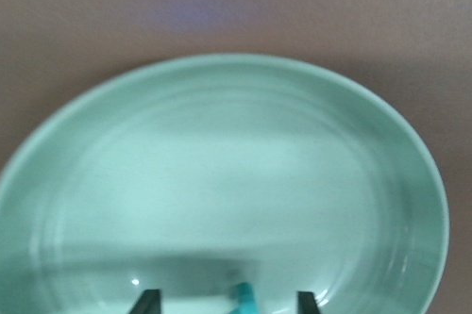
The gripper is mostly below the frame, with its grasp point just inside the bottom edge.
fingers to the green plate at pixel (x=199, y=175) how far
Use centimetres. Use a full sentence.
The Euclidean distance from the gripper fingertips to the green plate at pixel (x=199, y=175) is 6.2 centimeters.
